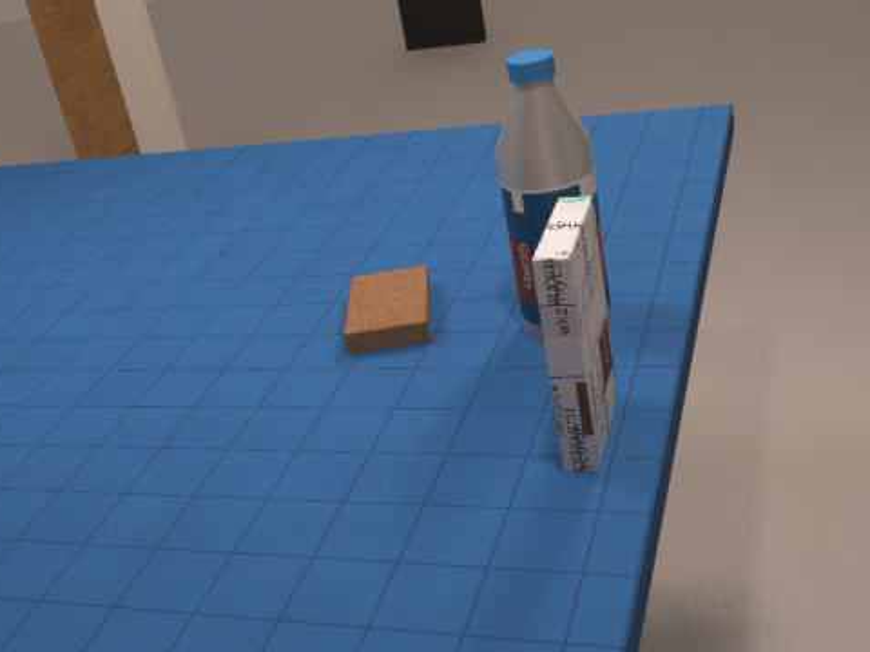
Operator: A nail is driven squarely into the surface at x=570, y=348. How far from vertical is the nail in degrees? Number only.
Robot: 90
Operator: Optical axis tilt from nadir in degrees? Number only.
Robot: 63
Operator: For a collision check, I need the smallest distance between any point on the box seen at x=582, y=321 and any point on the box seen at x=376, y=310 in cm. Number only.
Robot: 14.4
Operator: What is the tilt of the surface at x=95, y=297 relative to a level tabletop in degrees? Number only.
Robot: 0
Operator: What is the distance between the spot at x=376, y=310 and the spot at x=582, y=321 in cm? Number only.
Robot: 26.0
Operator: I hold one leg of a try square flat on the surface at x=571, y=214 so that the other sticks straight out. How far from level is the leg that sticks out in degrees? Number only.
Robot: 90
